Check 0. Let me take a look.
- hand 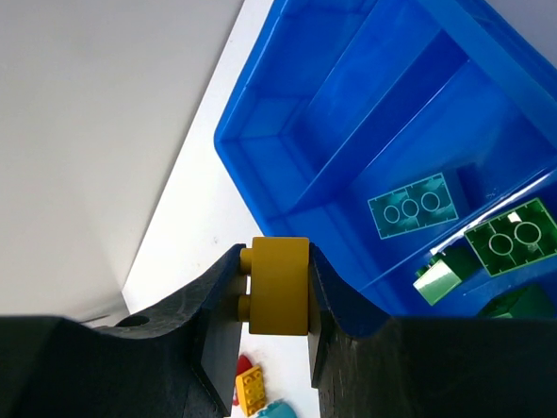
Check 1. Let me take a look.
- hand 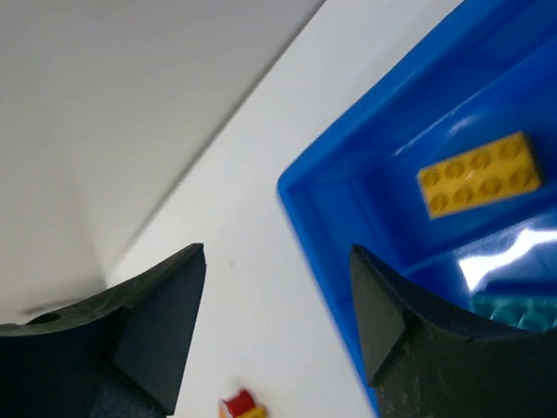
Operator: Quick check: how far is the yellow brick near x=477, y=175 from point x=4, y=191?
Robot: 17.5 in
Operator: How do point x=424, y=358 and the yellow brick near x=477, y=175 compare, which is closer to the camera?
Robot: Point x=424, y=358
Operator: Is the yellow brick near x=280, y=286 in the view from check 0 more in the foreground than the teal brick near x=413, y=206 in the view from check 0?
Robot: Yes
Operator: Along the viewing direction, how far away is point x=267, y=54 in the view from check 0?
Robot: 10.0 in
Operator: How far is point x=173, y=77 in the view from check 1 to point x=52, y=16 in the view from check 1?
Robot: 4.4 in
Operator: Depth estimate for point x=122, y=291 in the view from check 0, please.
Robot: 38.9 in
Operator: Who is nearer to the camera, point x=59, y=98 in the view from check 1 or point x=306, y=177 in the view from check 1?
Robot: Point x=306, y=177 in the view from check 1
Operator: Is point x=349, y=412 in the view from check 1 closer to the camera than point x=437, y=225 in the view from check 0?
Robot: No
